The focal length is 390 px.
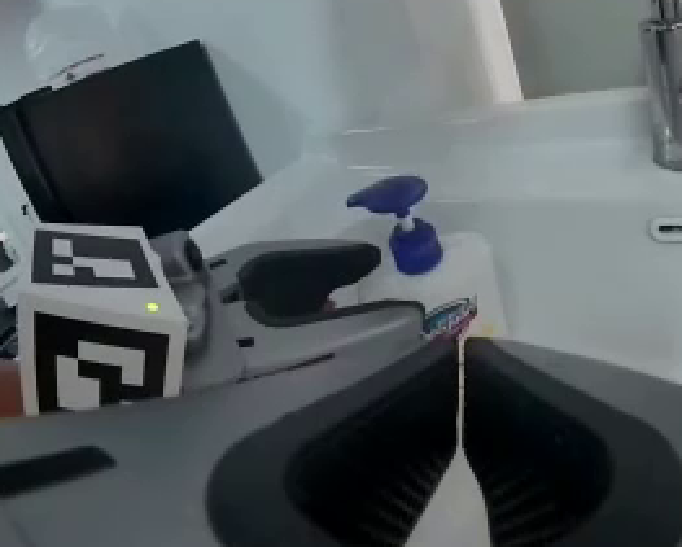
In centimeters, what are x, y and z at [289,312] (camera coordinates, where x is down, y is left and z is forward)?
(2.5, 3.3, 27.4)

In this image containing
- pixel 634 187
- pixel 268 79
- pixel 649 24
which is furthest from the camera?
pixel 268 79

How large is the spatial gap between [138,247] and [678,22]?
1.055 feet

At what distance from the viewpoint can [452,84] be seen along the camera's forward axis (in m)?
0.393

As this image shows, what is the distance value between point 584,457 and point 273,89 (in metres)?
0.641

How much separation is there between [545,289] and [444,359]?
22.2 cm

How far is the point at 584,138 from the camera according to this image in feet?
0.896

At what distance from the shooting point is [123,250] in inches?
7.36

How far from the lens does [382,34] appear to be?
37.5cm

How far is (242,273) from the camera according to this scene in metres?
0.245

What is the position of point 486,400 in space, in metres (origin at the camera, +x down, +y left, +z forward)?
(0.035, -0.036, 0.102)

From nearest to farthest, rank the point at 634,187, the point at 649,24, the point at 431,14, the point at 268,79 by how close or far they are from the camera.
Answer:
the point at 649,24 → the point at 634,187 → the point at 431,14 → the point at 268,79

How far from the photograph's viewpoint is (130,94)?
2.141 ft

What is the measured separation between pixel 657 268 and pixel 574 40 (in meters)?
0.310

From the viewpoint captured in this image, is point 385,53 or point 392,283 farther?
point 385,53

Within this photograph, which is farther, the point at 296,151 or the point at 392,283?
the point at 296,151

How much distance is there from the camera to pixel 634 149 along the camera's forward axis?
0.235m

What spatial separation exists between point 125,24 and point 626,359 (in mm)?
1337

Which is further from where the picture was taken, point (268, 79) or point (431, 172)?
point (268, 79)

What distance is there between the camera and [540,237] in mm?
269

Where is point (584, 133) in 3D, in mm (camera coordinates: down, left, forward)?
(-109, -202, 271)

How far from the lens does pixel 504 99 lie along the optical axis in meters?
0.445

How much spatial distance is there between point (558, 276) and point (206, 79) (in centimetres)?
72.2
